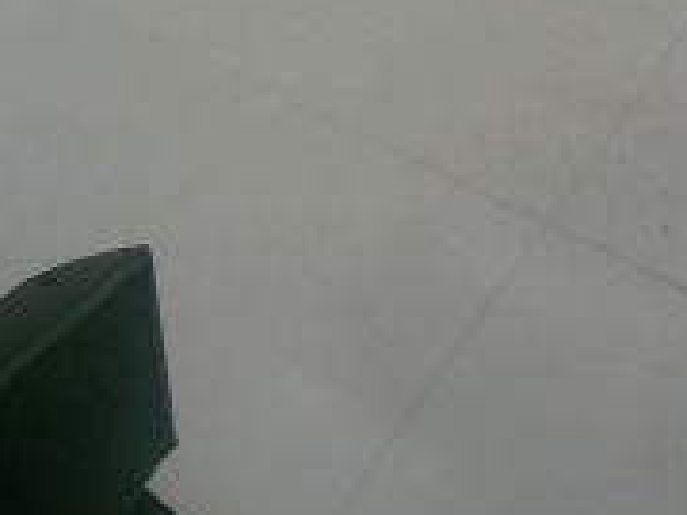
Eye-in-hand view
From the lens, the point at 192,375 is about 0.226 m away.
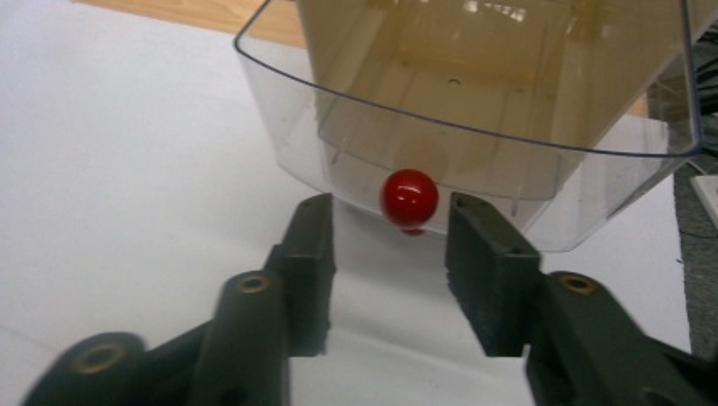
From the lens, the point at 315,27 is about 0.155 m away.
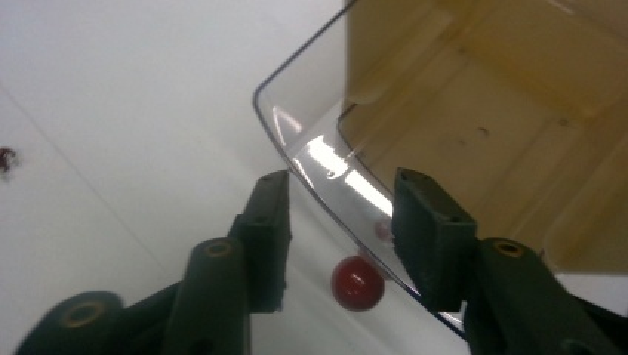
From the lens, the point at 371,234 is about 0.241 m away.
